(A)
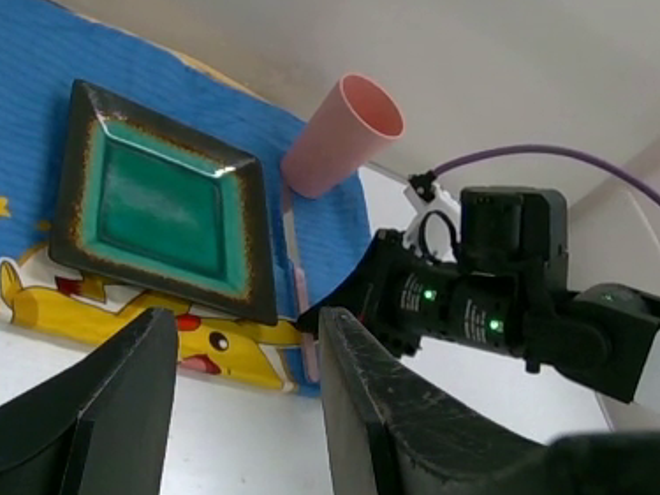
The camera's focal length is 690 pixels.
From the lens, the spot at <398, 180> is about 37.6 in away.
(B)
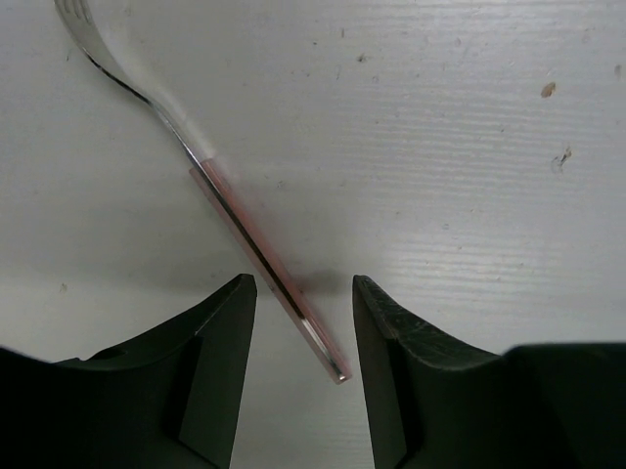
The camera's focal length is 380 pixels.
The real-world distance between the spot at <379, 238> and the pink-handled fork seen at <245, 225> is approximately 2.2 in.
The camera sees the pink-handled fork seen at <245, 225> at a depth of 6.3 in.
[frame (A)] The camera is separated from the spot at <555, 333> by 18.5 in.
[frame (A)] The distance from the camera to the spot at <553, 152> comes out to 38.1 in.
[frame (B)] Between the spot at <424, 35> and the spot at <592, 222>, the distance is 4.0 in.
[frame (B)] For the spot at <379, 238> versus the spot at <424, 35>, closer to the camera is the spot at <424, 35>.
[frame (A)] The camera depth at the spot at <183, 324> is 21.7 in.
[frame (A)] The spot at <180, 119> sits 27.1 in from the camera.
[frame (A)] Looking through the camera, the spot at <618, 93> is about 37.2 in away.
